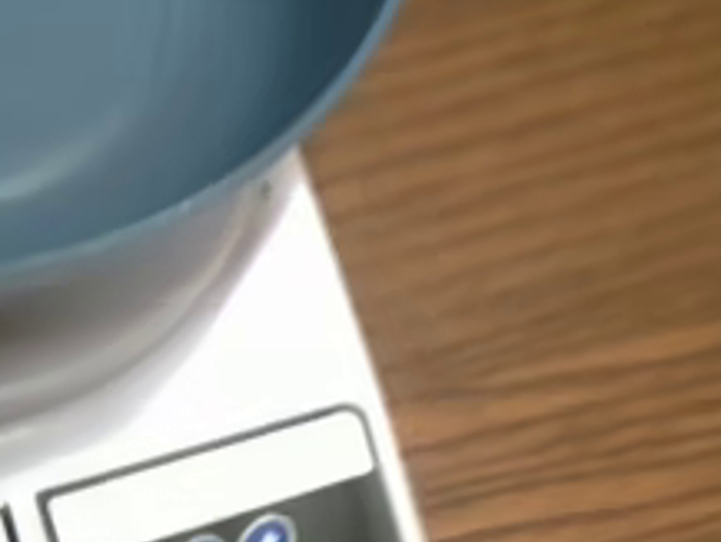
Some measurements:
Along the viewing direction, how far away is the spot at <626, 467>?
A: 18.0 in
B: 31.2 in
C: 10.4 in
C
The spot at <589, 420> is further than the spot at <54, 413> by how much?
A: 4.1 in
B: 2.1 in
C: 15.4 in
D: 8.0 in
B
farther from camera: the spot at <38, 204> than the spot at <719, 487>?
A: Yes
B: No
B
How far off is the spot at <599, 134> from whoever took this picture?
A: 11.7 in
B: 21.1 in
A
Find the distance between the spot at <719, 487> and the spot at <629, 447>.
A: 1.1 in
B: 1.7 in
A
camera to the spot at <629, 447> distance pls
A: 10.5 in
B: 7.1 in
A
How long would a straight line from the spot at <589, 420> to the spot at <54, 413> be?
A: 1.7 in
B: 5.1 in
C: 3.0 in
B
